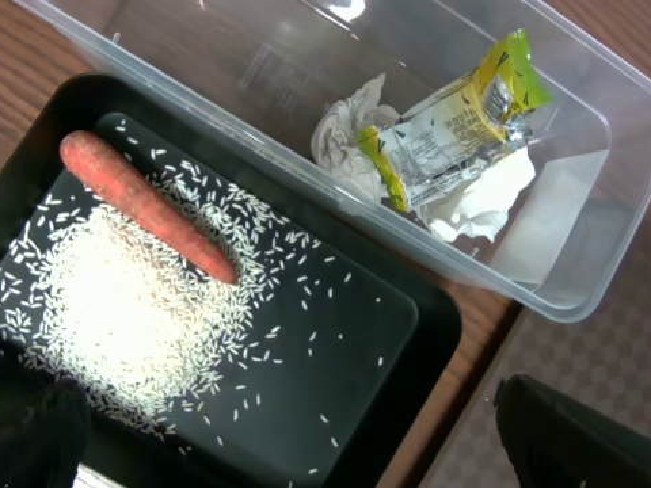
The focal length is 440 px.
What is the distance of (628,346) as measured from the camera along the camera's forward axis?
13.73 inches

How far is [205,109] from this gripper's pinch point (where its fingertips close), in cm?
13.8

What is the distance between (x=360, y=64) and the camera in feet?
0.994

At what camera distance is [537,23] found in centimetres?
23.0

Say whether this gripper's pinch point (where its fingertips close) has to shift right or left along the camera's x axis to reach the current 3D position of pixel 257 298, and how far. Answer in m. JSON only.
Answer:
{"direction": "left", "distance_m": 0.036}

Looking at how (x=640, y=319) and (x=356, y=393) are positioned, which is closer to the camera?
(x=356, y=393)

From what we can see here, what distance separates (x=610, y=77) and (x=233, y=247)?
22.9cm

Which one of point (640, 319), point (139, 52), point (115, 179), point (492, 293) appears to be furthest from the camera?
point (640, 319)

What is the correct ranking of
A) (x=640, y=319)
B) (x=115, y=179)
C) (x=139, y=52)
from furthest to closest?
(x=640, y=319), (x=139, y=52), (x=115, y=179)

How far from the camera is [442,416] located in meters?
0.316

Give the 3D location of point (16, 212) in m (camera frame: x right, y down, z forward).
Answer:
(-0.184, -0.019, 0.247)

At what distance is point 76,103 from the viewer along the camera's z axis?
9.53 inches

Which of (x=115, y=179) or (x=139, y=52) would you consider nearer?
(x=115, y=179)

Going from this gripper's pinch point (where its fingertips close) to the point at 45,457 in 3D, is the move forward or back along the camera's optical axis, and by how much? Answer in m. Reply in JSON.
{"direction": "back", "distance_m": 0.019}

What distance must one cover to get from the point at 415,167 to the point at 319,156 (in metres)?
0.056

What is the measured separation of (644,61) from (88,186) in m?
0.411

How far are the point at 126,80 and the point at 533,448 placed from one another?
244 millimetres

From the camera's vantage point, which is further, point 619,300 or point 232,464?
point 619,300

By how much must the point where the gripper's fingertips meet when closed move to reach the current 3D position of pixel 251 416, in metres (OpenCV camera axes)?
(-0.040, 0.079, 0.189)

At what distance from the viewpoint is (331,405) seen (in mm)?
296

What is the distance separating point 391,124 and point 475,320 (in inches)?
6.15

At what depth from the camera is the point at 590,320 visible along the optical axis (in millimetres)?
342

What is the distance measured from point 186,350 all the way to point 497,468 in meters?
0.235

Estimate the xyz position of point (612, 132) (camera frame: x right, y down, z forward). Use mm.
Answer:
(164, -64, 265)

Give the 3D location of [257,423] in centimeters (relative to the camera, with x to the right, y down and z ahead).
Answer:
(-4.5, 11.8, 28.5)

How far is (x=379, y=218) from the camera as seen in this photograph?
0.698 feet

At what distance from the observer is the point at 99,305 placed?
26.3cm
